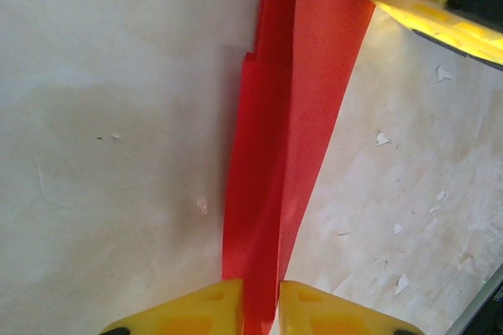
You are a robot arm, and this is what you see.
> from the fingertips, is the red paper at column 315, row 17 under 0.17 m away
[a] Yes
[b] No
a
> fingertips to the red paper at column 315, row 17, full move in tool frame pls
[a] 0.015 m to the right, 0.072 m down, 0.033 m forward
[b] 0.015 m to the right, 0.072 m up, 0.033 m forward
b
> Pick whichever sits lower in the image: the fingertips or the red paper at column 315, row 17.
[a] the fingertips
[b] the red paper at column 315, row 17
a
